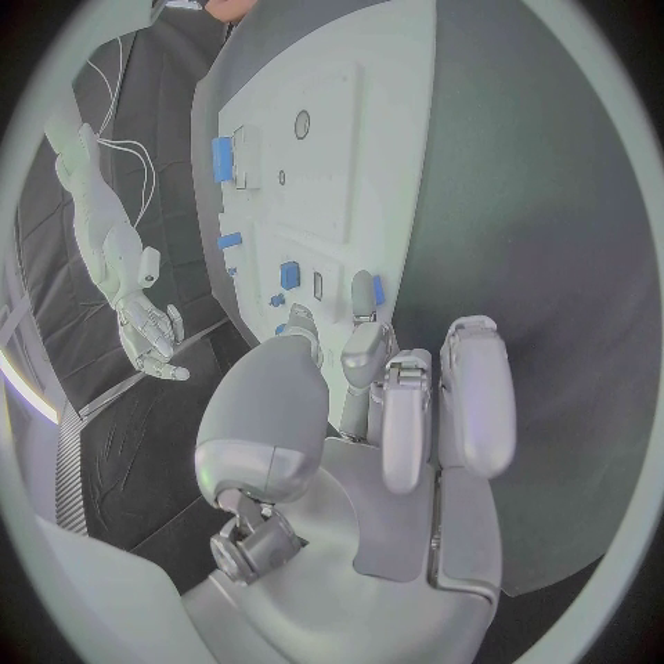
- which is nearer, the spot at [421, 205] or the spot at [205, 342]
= spot at [421, 205]
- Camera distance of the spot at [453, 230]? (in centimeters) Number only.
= 9.8
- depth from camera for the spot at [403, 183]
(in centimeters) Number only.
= 10.5
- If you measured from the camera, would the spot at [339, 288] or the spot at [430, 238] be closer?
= spot at [430, 238]
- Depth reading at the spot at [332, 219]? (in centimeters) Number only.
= 14.5
